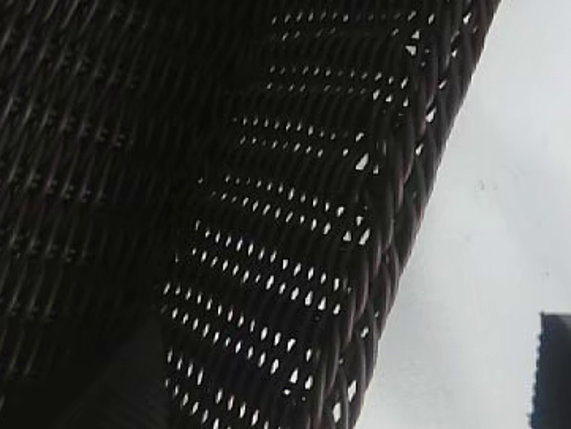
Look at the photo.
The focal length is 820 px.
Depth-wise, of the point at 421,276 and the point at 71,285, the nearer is the point at 71,285.
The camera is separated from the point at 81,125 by 28.1 centimetres.
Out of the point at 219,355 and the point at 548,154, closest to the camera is the point at 219,355.
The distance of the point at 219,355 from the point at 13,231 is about 7.9 centimetres.
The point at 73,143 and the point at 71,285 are 4.8 centimetres apart.
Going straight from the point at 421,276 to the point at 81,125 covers 15.4 centimetres.
